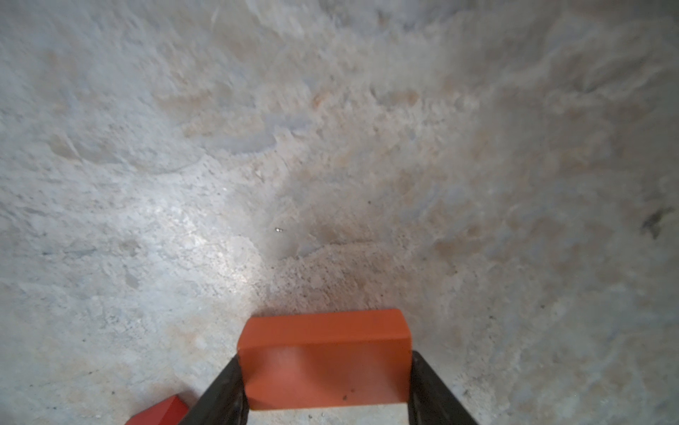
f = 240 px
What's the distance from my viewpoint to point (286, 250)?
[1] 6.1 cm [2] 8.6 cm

2

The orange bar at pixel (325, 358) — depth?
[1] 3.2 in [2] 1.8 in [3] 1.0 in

1

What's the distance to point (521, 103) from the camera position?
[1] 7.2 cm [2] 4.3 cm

1

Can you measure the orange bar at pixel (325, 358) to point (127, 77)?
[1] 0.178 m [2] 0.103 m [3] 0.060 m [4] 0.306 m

2

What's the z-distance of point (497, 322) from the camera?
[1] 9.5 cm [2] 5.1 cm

1

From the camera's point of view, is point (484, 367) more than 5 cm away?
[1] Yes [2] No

1

